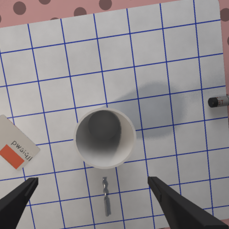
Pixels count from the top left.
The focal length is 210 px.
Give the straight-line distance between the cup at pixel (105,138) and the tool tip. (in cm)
16.6 centimetres
